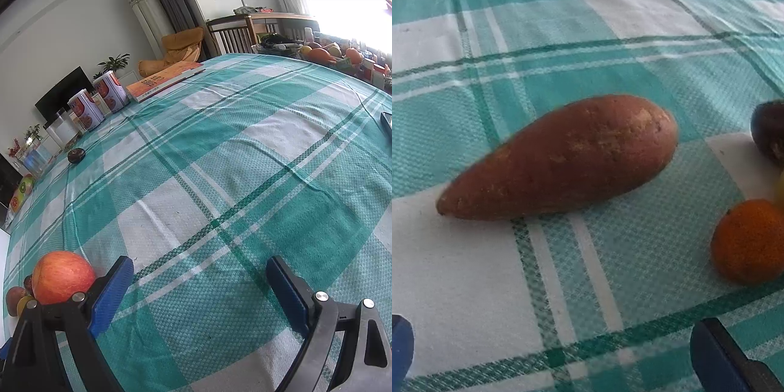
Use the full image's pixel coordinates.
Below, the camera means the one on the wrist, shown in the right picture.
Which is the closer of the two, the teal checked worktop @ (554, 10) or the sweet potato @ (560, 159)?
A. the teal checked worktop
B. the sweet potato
B.
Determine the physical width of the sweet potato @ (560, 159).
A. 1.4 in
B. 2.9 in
A.
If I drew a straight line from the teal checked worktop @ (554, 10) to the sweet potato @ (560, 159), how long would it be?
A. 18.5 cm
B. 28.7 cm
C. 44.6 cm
A.
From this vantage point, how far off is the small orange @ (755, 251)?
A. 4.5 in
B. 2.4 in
A.
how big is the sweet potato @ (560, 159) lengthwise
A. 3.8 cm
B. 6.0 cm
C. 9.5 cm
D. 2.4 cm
C.
